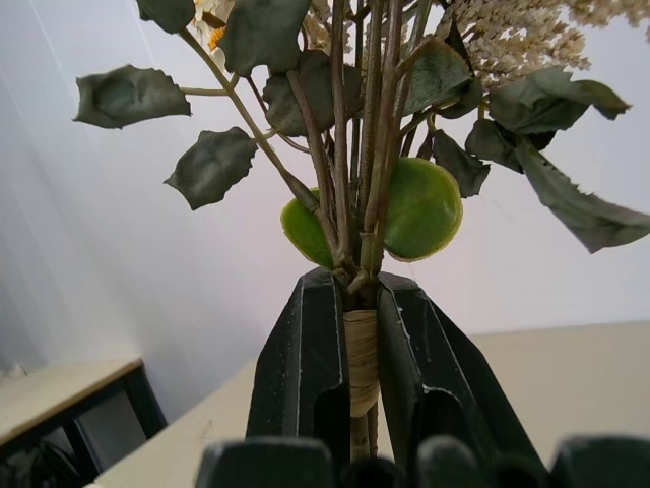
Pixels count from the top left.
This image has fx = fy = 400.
(1) please estimate depth for the spot at pixel (413, 323)
Use a full sentence.
Solution: The spot at pixel (413, 323) has a depth from the camera of 7.2 cm.
(2) What's the distance from my viewpoint to the spot at pixel (588, 198)? Use a full sentence.
Solution: Measured from the camera, the spot at pixel (588, 198) is 9.4 cm away.
(3) Range to the spot at pixel (395, 28)? Use a full sentence.
Solution: Measured from the camera, the spot at pixel (395, 28) is 9.3 cm away.
(4) Where along the depth axis is the spot at pixel (416, 87), counting from the camera? Use a full sentence.
Solution: The spot at pixel (416, 87) lies at roughly 9.8 cm from the camera.
(5) I want to know how far the spot at pixel (124, 96) is from the camera. Use a full sentence.
Solution: Seen from the camera, the spot at pixel (124, 96) lies at a depth of 10.7 cm.
